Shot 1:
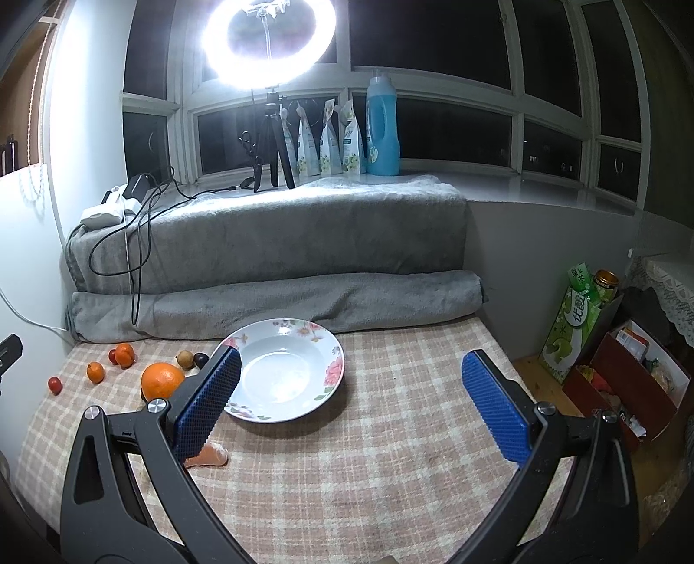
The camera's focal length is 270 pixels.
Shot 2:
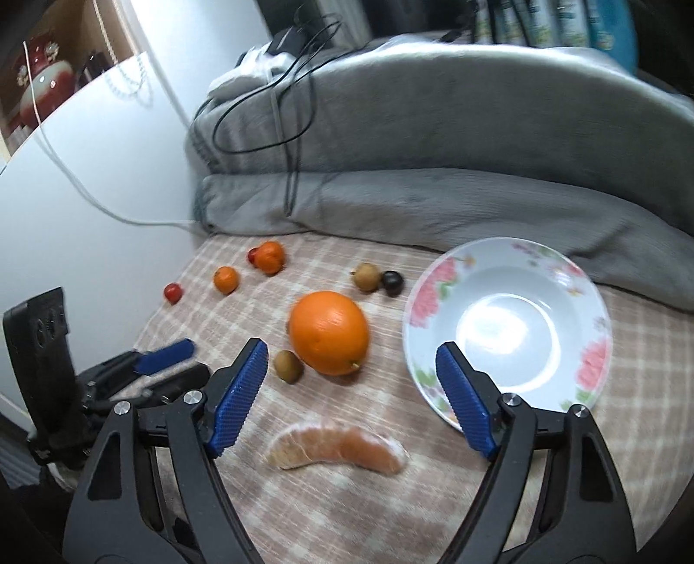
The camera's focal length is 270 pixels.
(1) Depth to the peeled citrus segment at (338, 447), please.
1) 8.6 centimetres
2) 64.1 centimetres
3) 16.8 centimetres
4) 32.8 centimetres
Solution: 3
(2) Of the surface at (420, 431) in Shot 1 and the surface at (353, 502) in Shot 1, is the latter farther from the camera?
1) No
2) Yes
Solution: 1
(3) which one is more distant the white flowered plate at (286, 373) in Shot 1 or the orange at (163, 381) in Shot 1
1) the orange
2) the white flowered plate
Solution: 2
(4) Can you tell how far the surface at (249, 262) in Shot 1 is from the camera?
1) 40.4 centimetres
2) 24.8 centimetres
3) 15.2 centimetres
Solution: 1
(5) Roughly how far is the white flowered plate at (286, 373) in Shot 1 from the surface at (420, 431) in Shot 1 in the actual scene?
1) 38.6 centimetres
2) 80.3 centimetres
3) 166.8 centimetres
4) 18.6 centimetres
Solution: 4
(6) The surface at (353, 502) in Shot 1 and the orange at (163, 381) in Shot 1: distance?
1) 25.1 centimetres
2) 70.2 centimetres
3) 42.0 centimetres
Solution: 1
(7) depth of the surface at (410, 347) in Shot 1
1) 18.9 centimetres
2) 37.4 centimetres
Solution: 2
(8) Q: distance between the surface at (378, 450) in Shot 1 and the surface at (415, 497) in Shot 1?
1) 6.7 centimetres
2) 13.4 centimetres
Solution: 1
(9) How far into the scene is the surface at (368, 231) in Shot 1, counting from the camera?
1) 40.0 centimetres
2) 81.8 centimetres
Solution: 1
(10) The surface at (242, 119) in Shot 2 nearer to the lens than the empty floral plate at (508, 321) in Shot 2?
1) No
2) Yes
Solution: 1
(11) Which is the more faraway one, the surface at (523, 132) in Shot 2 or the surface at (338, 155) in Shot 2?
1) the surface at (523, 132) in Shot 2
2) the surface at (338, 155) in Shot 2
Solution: 2
